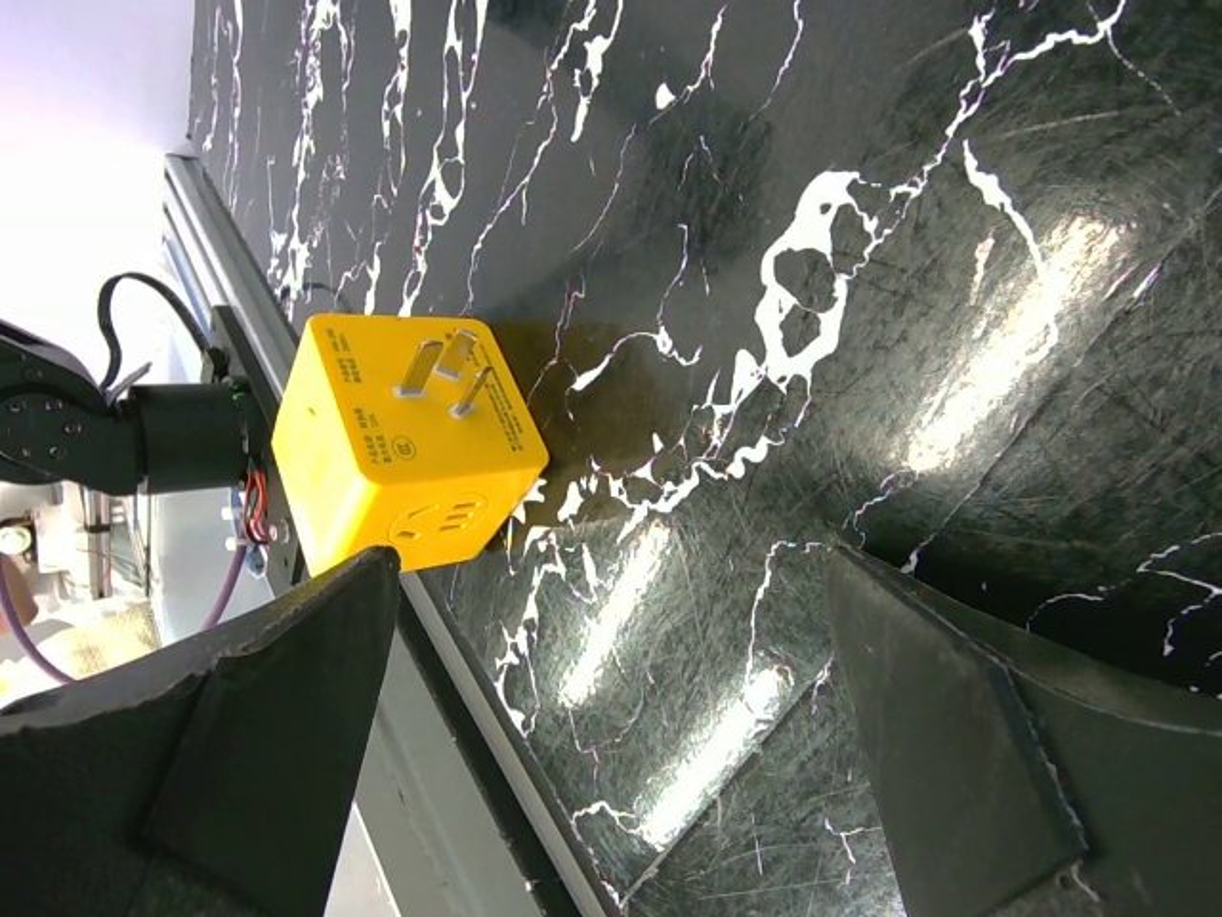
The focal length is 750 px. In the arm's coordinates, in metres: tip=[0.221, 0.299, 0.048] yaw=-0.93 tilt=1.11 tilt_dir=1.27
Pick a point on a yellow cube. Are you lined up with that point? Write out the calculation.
Yellow cube: at (405, 440)
Going straight down, the gripper lands at: (736, 542)
Gap right in the picture ≈ -0.078 m
Gap up in the picture ≈ 0.024 m
Picture right, in the arm's axes = (cos(yaw), sin(yaw)) = (cos(-0.93), sin(-0.93)) = (0.598, -0.802)
Picture up, in the arm's axes = (-sin(yaw), cos(yaw)) = (0.802, 0.598)
Move = gap right × picture right + gap up × picture up = -0.078 × (0.598, -0.802) + 0.024 × (0.802, 0.598) = (-0.027, 0.077) m
New position = tip + move = (0.221, 0.299) + (-0.027, 0.077) = (0.194, 0.376) m
Length of the move = √((-0.027)² + 0.077²) = 0.082 m
Lined up (within 0.02 m)? 0.082 ≥ 0.02, so no
